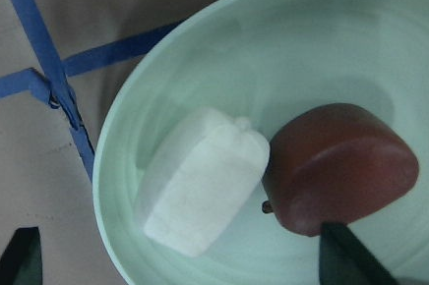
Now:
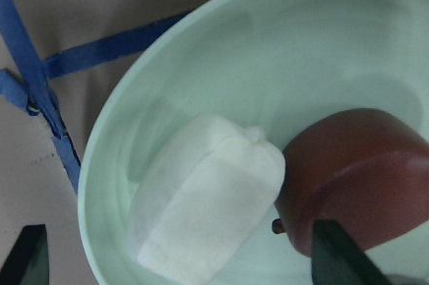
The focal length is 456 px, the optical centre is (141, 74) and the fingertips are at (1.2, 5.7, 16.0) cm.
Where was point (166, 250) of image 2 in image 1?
[168, 222]
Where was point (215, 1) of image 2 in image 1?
[211, 7]
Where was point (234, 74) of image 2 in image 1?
[228, 72]
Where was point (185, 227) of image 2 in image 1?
[184, 203]
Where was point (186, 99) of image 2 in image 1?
[186, 95]
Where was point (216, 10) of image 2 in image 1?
[212, 15]
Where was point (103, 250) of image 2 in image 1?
[115, 229]
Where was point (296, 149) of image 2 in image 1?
[282, 138]
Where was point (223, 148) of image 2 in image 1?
[216, 134]
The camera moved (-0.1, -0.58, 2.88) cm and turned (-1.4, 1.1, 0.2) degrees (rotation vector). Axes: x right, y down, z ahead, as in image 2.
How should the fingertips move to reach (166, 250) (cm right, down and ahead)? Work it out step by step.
Same point in image 1: (168, 222)
Lens distortion: small
With the camera's turn undone = (168, 222) rotated by (1.4, -1.1, -0.2) degrees = (160, 210)
Shift in y = 210 - 250 = -40 px
Pixels from centre = 210 - 74 = 136 px
Depth = (focal length * move down - pixels from centre * move ahead) / shift = (456 * (-0.58) - 136 * 2.88) / (-40) = (-264.48 - 391.68) / (-40) = -656.16 / (-40) = 16.4 cm
Right of the camera = (x - centre x) * depth / focal length = (166 - 141) * 16.4 / 456 = 0.9 cm
Down from the camera = (y - centre y) * depth / focal length = (250 - 74) * 16.4 / 456 = 6.3 cm
From the fingertips = (right, down, depth) - fingertips = (0.9, 6.3, 16.4) - (1.2, 5.7, 16.0) = (-0.3, 0.6, 0.4) cm
Would the fingertips close on that exact spot? yes
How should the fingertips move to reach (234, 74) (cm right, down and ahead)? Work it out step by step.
Same point in image 1: (228, 72)
Lens distortion: small
With the camera's turn undone = (228, 72) rotated by (1.4, -1.1, -0.2) degrees = (219, 61)
Shift in x = 219 - 234 = -15 px
Pixels from centre = 219 - 141 = 78 px
Depth = (focal length * move right - pixels from centre * move ahead) / shift = (456 * (-0.1) - 78 * 2.88) / (-15) = (-45.6 - 224.64) / (-15) = -270.24 / (-15) = 18.0 cm
Right of the camera = (x - centre x) * depth / focal length = (234 - 141) * 18.0 / 456 = 3.7 cm
Down from the camera = (y - centre y) * depth / focal length = (74 - 74) * 18.0 / 456 = 0.0 cm
From the fingertips = (right, down, depth) - fingertips = (3.7, 0.0, 18.0) - (1.2, 5.7, 16.0) = (2.5, -5.7, 2.0) cm
Would the fingertips close on that exact spot? no
